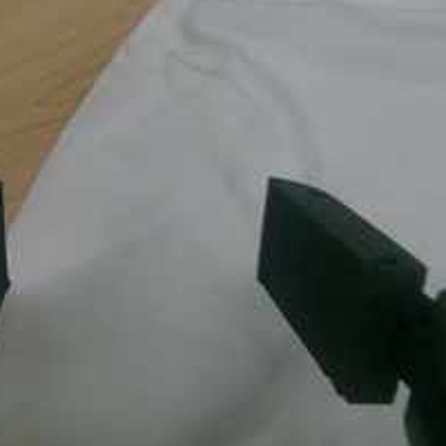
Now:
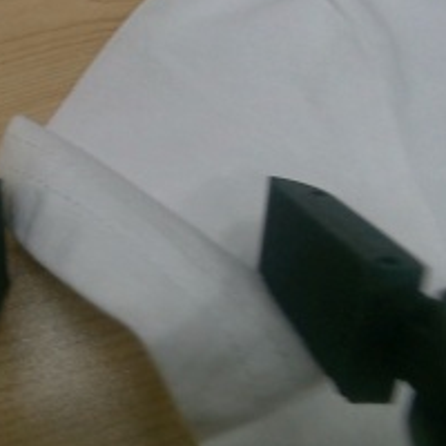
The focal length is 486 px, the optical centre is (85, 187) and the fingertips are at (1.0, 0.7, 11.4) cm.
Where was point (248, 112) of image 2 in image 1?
[174, 200]
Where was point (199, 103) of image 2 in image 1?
[132, 195]
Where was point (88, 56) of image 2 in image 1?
[38, 158]
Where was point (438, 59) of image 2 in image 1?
[340, 131]
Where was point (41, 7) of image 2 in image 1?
out of view
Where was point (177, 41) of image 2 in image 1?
[111, 136]
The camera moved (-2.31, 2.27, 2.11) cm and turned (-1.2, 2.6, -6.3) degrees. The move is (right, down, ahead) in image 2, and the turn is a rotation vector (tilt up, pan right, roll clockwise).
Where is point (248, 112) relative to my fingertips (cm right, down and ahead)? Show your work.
In image 1: (174, 200)
Lens distortion: small
Without the rotation = (174, 200) rotated by (1.2, -2.6, 6.3) degrees = (150, 198)
Disparity in x = 150 - 248 = -98 px
Pixels from centre = 150 - 85 = 65 px
Depth = (focal length * move right - pixels from centre * move ahead) / disparity = (486 * (-2.31) - 65 * 2.11) / (-98) = (-1122.66 - 137.15) / (-98) = -1259.81 / (-98) = 12.9 cm
Right of the camera = (x - centre x) * depth / focal length = (248 - 85) * 12.9 / 486 = 4.3 cm
Down from the camera = (y - centre y) * depth / focal length = (112 - 187) * 12.9 / 486 = -2.0 cm
From the fingertips = (right, down, depth) - fingertips = (4.3, -2.0, 12.9) - (1.0, 0.7, 11.4) = (3.3, -2.7, 1.5) cm
Between the fingers? no
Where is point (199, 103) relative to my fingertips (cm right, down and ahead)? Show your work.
In image 1: (132, 195)
Lens distortion: small
Without the rotation = (132, 195) rotated by (1.2, -2.6, 6.3) degrees = (109, 189)
Disparity in x = 109 - 199 = -90 px
Pixels from centre = 109 - 85 = 24 px
Depth = (focal length * move right - pixels from centre * move ahead) / disparity = (486 * (-2.31) - 24 * 2.11) / (-90) = (-1122.66 - 50.64) / (-90) = -1173.3 / (-90) = 13.0 cm
Right of the camera = (x - centre x) * depth / focal length = (199 - 85) * 13.0 / 486 = 3.0 cm
Down from the camera = (y - centre y) * depth / focal length = (103 - 187) * 13.0 / 486 = -2.2 cm
From the fingertips = (right, down, depth) - fingertips = (3.0, -2.2, 13.0) - (1.0, 0.7, 11.4) = (2.0, -2.9, 1.6) cm
Between the fingers? no
